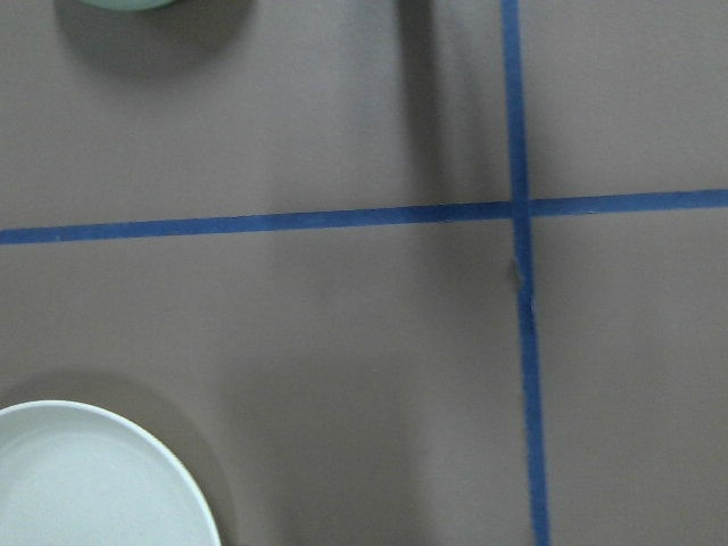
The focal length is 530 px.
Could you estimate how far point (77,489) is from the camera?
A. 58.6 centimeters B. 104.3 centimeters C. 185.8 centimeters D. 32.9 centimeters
D. 32.9 centimeters
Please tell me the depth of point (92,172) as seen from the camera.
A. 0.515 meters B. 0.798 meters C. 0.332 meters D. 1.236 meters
C. 0.332 meters
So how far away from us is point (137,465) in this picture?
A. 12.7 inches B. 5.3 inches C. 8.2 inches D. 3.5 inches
A. 12.7 inches
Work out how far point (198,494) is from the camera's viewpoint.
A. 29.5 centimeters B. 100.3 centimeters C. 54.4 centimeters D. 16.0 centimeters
A. 29.5 centimeters
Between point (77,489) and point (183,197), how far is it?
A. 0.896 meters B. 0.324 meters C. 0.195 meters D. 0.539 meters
C. 0.195 meters
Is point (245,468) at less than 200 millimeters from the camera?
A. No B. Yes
A. No
